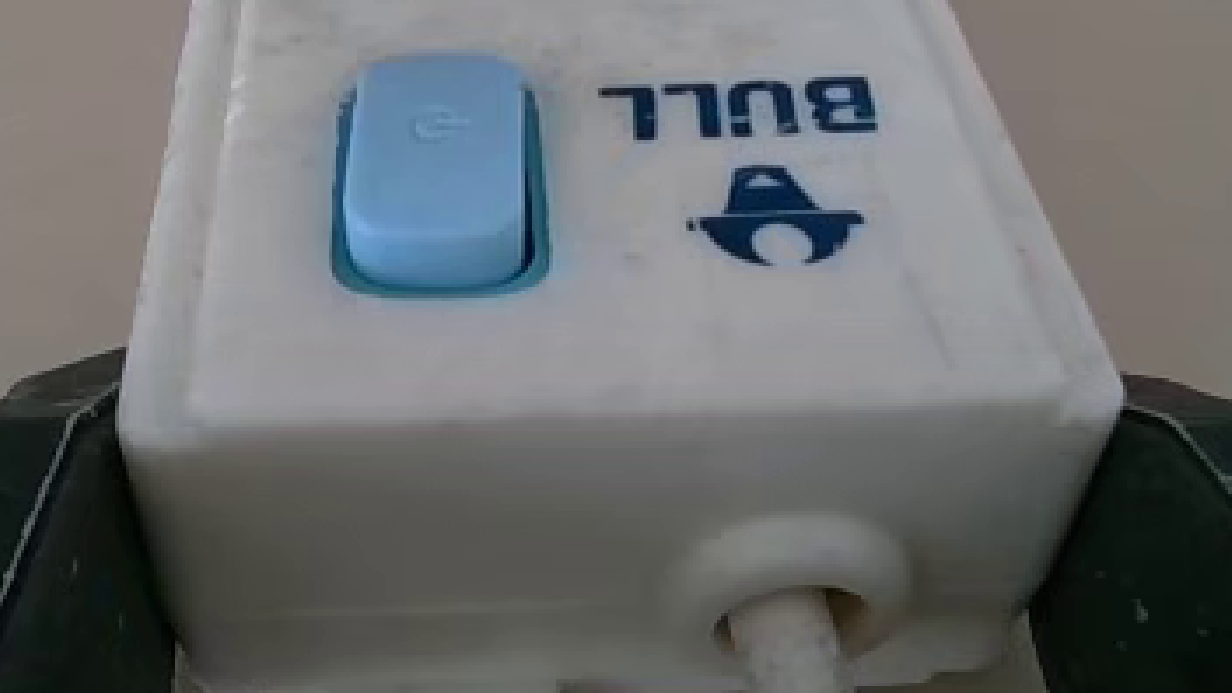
### To get the power strip to the small blue switch, which way does it have to go in the frame: down or up?
a. down b. up
b.

### Is the small blue switch less than 30 millimetres wide from edge to edge?
a. Yes b. No
a.

